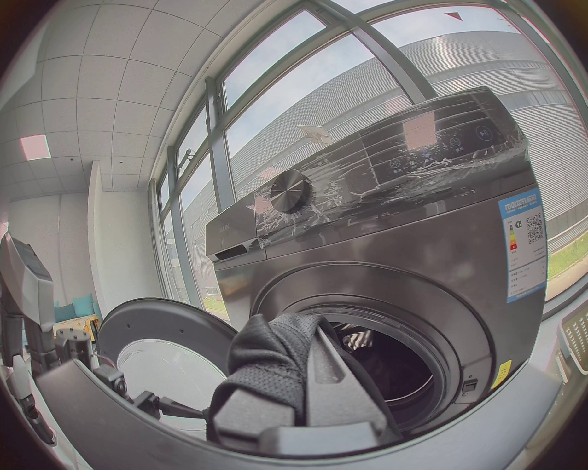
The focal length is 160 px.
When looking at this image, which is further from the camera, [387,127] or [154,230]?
[154,230]

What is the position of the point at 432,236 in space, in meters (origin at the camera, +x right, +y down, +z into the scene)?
(0.140, 0.002, 0.135)

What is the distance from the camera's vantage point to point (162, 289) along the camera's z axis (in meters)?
2.737

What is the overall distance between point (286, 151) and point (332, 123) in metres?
0.362

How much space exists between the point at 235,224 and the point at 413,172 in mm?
294

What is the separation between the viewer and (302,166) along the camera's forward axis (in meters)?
0.221

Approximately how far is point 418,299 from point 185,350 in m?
0.417

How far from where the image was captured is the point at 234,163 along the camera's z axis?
4.625ft

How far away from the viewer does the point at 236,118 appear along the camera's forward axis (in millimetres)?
1351

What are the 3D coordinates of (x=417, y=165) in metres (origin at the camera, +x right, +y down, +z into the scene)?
(0.123, -0.069, 0.132)

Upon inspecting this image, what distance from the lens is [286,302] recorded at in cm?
26.5

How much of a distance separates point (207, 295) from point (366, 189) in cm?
237.3

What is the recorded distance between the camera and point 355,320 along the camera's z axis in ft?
0.636

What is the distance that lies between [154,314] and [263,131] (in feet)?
4.422

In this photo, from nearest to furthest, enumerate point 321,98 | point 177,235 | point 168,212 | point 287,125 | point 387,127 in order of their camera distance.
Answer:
point 387,127 → point 321,98 → point 287,125 → point 177,235 → point 168,212

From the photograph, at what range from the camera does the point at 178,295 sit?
107.71 inches

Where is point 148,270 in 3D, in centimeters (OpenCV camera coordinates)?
(-299.6, 72.9, 264.3)

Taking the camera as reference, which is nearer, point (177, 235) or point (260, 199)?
point (260, 199)

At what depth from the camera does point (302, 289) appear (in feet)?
0.793

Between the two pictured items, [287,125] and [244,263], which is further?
[287,125]

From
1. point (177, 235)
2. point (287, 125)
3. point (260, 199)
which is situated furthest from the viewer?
point (177, 235)

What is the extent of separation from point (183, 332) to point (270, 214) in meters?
0.299

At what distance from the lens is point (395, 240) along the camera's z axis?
0.517 ft
